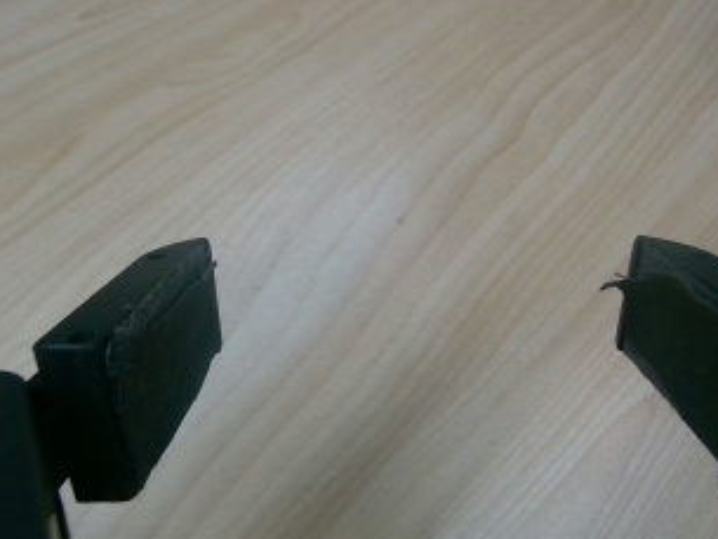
Prompt: Is the surface at x=154, y=481 or the surface at x=584, y=241 the nearer one?
Response: The surface at x=154, y=481.

Prompt: What's the range from the camera to the surface at x=90, y=481 (millimeters)? No need to be exact.
Response: 72 mm.

Prompt: Estimate the distance that separates the surface at x=599, y=208 and the surface at x=584, y=241. [millimeters] No need to be exact.
Response: 19 mm.

Prompt: Is the surface at x=147, y=290 less than 150 mm out from the lens? Reply YES or NO.
Response: YES.

Prompt: Please compute the straight-line distance between the surface at x=288, y=36 and the surface at x=90, y=481. [millimeters] No need to be exact.
Response: 232 mm.

Prompt: How far away from the viewer does the surface at x=69, y=227 sit (millimeters)? No need to be exact.
Response: 196 mm.

Prompt: How far away does the surface at x=599, y=208 sit from the point where this was shot (millimeters)? No need to be exact.
Response: 215 mm.

